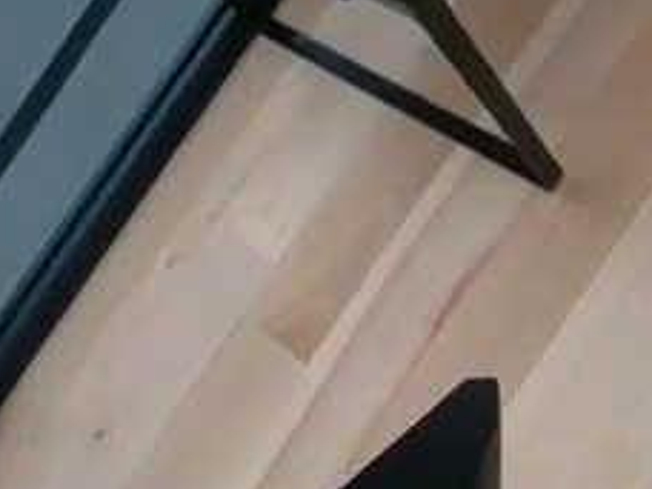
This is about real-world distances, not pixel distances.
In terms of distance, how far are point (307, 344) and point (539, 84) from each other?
16.4cm

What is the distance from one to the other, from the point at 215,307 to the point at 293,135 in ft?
0.32

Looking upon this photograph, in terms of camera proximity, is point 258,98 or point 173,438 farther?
point 258,98

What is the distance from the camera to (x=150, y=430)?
1.559ft

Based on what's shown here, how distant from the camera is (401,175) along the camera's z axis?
448mm

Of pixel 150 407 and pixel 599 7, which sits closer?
pixel 599 7

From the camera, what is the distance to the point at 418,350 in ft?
1.36

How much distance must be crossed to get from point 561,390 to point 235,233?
193mm

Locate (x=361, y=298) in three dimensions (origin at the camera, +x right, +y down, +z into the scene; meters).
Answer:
(0.018, 0.026, 0.438)

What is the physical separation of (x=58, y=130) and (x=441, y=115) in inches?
59.58

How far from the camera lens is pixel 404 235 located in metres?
0.44

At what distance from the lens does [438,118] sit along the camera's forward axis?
447mm

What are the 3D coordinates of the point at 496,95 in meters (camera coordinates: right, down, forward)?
(0.062, -0.054, 0.333)

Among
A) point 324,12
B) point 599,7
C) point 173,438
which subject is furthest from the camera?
point 324,12

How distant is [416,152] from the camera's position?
448 mm

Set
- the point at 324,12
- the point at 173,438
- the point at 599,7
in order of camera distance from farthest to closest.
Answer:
the point at 324,12 > the point at 173,438 > the point at 599,7

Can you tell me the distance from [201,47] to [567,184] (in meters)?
0.23

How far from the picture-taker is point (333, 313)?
1.455ft

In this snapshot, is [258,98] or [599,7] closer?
[599,7]

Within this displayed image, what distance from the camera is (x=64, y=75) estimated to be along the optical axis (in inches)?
74.52

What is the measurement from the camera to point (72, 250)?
52.5 cm

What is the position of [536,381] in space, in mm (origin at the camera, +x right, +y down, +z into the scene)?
(89, 58, 382)

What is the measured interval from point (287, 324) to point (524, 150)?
15.0 cm
